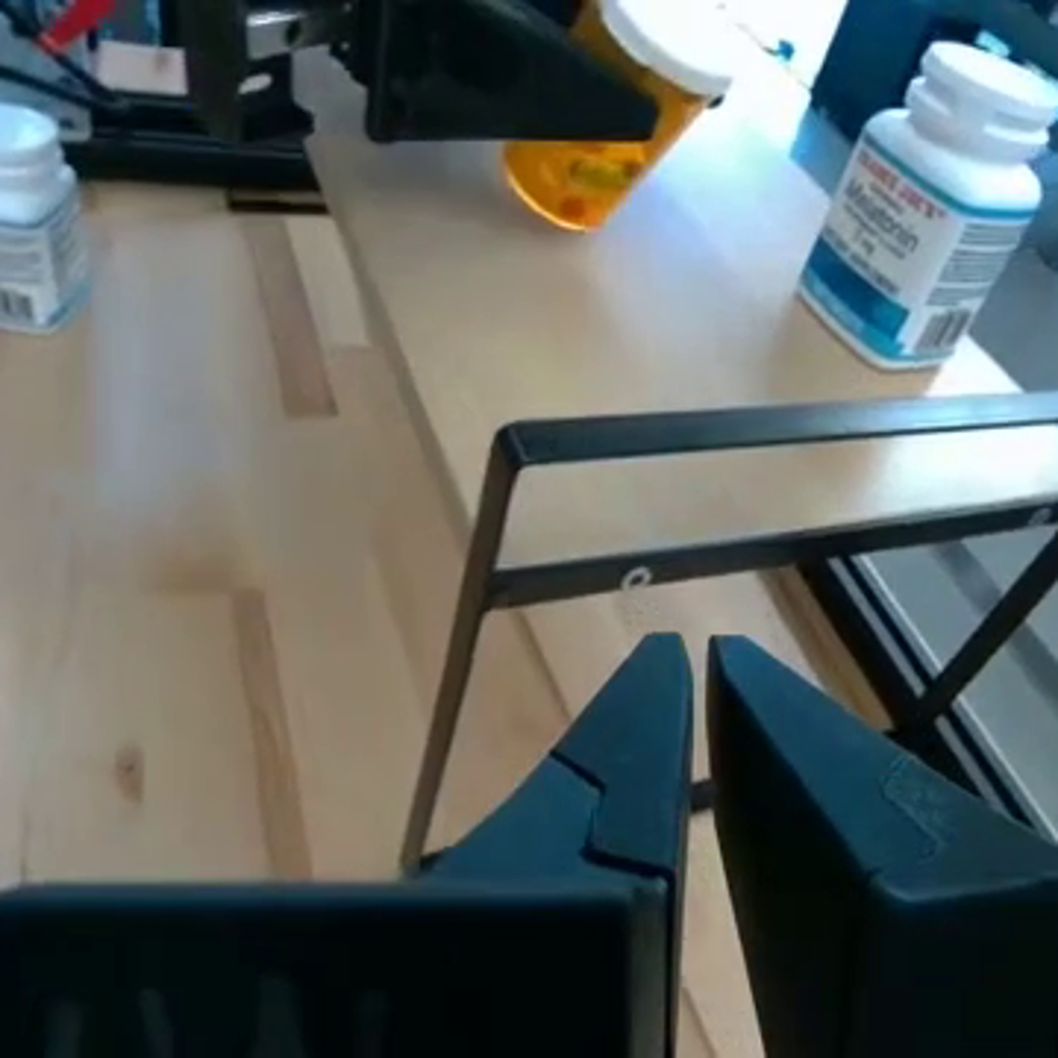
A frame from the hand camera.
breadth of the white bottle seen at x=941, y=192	54 millimeters
